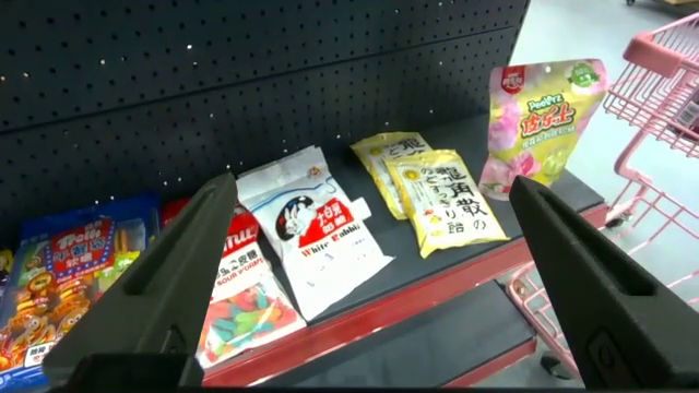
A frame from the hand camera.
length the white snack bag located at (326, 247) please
around 21.6 cm

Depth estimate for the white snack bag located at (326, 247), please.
around 46.9 cm

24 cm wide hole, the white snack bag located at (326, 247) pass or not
yes

